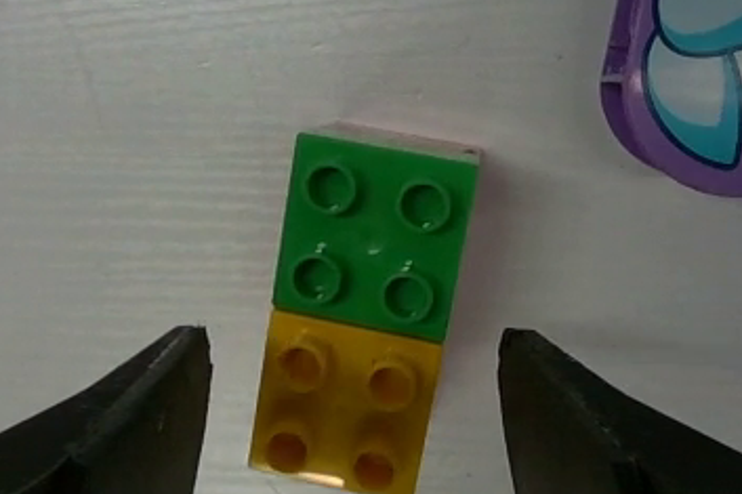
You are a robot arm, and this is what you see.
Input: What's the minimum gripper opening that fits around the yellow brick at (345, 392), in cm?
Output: approximately 3 cm
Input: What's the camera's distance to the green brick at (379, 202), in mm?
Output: approximately 140 mm
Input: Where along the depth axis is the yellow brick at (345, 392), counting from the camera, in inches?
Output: approximately 6 in
